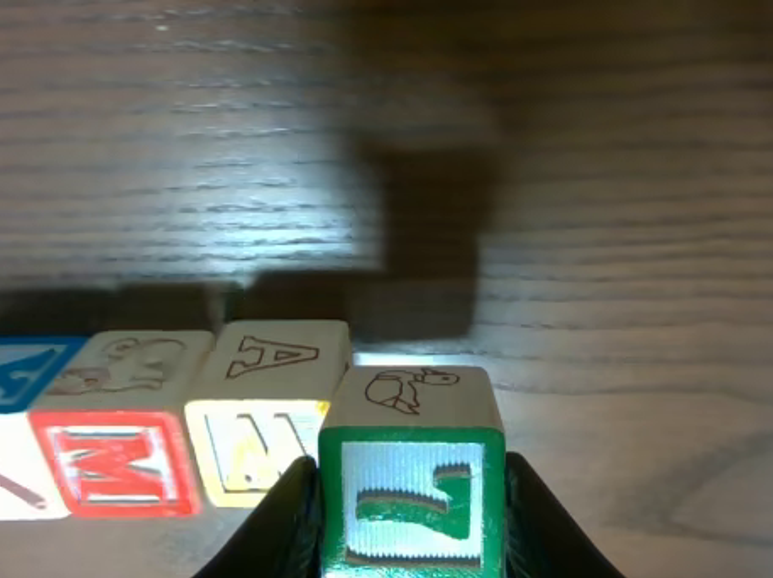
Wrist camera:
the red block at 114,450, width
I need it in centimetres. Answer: 2.9 cm
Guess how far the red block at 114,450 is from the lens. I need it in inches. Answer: 4.4 in
